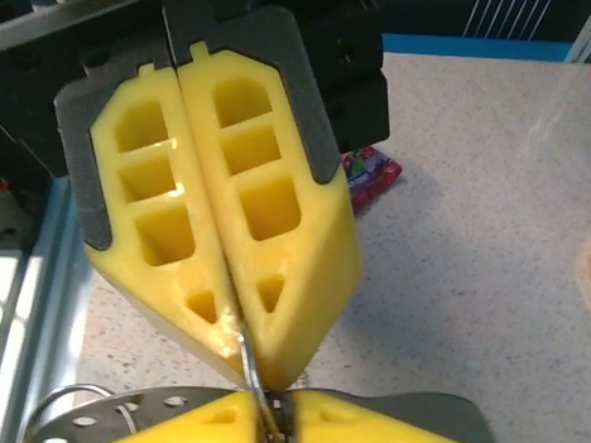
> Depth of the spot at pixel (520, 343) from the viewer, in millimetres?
Approximately 388 mm
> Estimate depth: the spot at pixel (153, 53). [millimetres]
Approximately 108 mm
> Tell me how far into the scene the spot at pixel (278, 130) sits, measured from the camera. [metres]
Approximately 0.09 m
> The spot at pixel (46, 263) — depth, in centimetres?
Approximately 37 cm
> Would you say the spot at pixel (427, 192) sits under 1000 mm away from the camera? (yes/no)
Yes
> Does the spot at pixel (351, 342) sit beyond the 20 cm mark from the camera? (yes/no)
Yes
